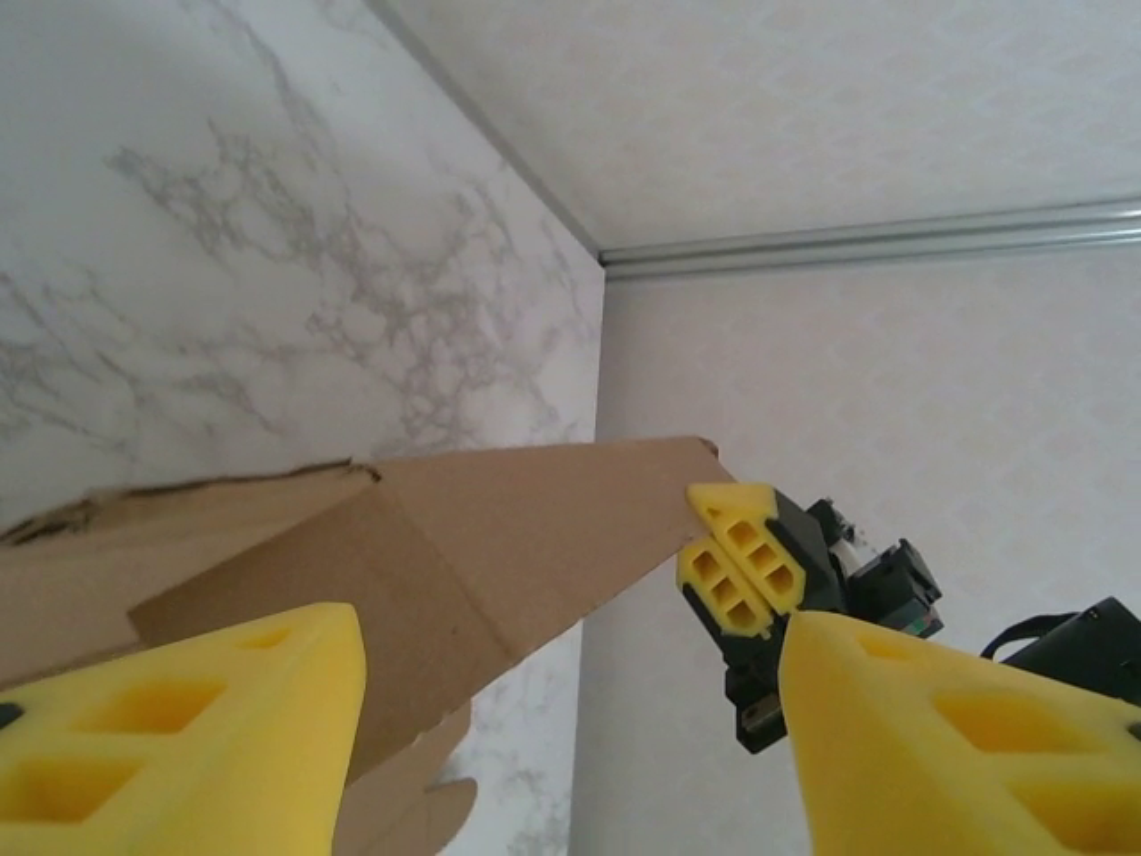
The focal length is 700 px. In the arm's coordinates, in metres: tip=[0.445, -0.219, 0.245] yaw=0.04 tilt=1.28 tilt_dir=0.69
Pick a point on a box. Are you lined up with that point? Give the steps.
Box: at (469, 557)
Going straight down, the gripper lands at: (224, 607)
Offset right in the picture ≈ 0.035 m
Offset up in the picture ≈ 0.008 m
Picture right, in the arm's axes = (cos(yaw), sin(yaw)) = (cos(0.04), sin(0.04)) = (0.999, 0.040)
Picture up, in the arm's axes = (-sin(yaw), cos(yaw)) = (-0.040, 0.999)
Move = offset right * picture right + offset up * picture up = 0.035 * (0.999, 0.040) + 0.008 * (-0.040, 0.999) = (0.035, 0.009) m
New position = tip + move = (0.445, -0.219) + (0.035, 0.009) = (0.480, -0.210) m
Distance to move = sqrt(0.035^2 + 0.009^2) = 0.036 m
Lined up (within 0.02 m)? 0.036 >= 0.02, so no
